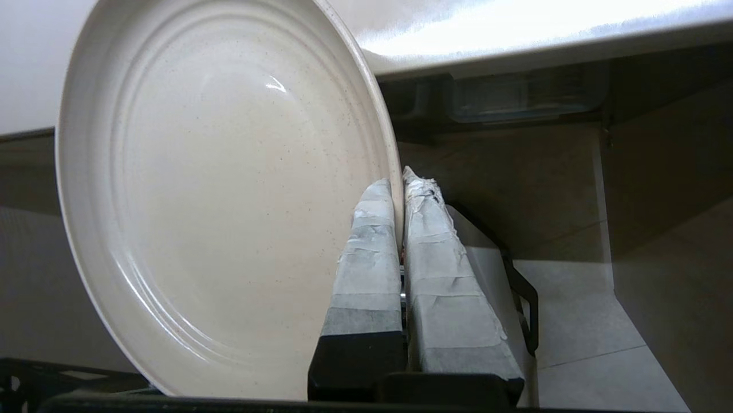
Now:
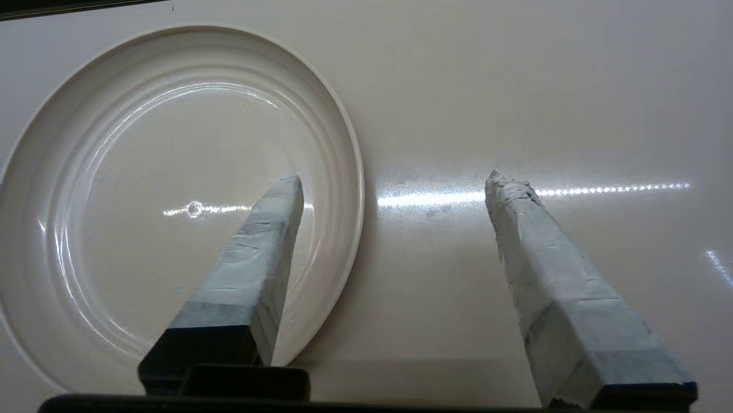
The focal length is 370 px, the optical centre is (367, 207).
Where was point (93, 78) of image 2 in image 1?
out of view
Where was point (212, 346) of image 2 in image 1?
on the gripper
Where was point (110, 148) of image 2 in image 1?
out of view
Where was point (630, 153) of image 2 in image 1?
out of view
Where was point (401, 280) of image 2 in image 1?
out of view
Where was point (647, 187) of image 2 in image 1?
out of view
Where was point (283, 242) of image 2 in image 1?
on the gripper
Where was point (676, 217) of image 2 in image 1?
out of view
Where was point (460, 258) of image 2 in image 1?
out of view
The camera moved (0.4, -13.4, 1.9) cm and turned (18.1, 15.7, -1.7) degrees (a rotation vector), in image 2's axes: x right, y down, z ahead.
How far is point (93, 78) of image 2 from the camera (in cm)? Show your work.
Match in image 1: out of view, so can't triangulate
Estimated depth ≈ 20.7 cm
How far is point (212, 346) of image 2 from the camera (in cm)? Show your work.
Match in image 1: it moves with the camera, so can't triangulate
Estimated depth ≈ 6.9 cm
